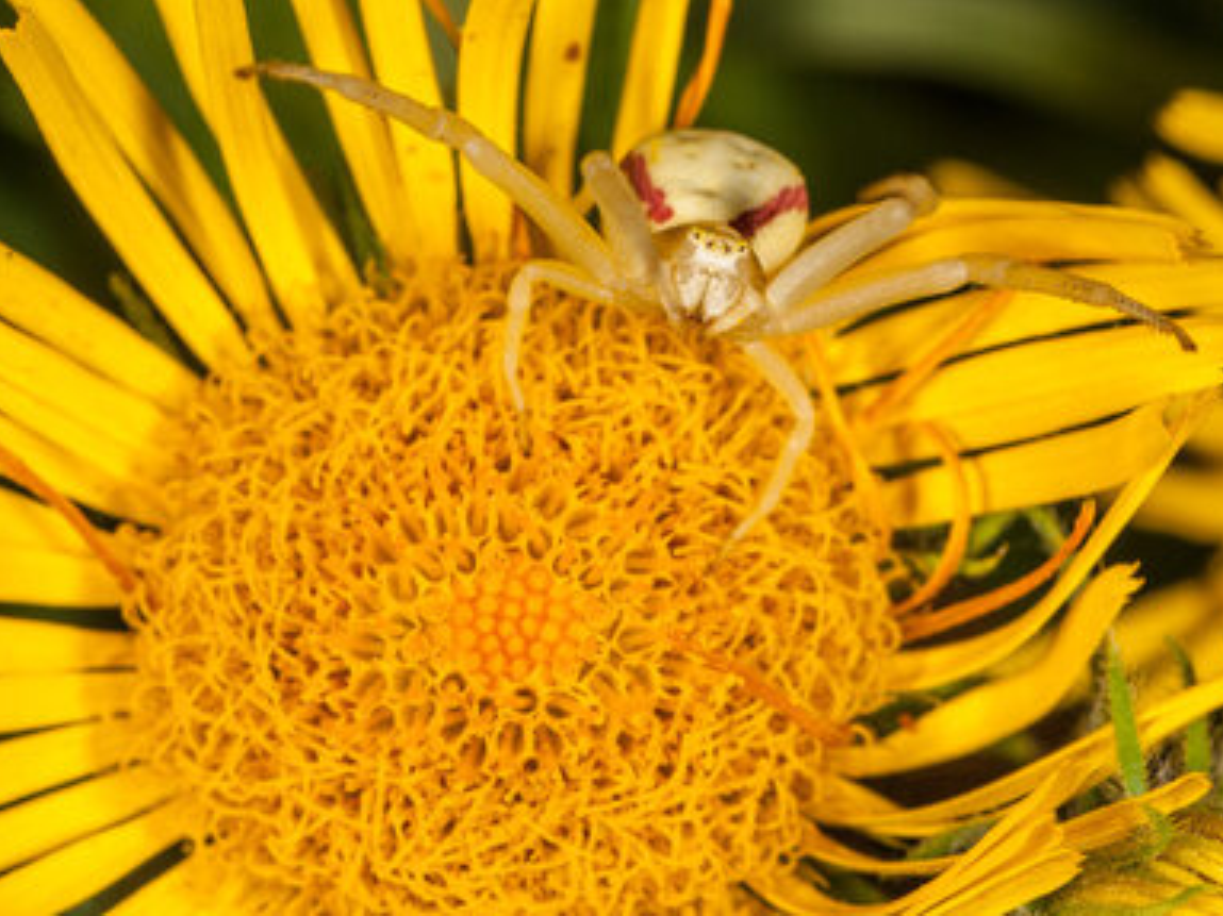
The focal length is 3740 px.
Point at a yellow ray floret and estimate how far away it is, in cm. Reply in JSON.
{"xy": [330, 30], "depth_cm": 8.3}
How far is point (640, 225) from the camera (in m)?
0.082
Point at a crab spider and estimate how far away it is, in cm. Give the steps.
Pixel: (720, 244)
Endpoints: (241, 71), (1189, 349)
Size in the image = √((1189 − 241)² + (349 − 71)²) = 988 px
True size ≈ 2.2 cm
Distance = focal length × true size / size in the image = 3740 × 2.2 / 988 = 8.3 cm
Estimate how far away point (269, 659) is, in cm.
8.1
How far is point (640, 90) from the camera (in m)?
0.086
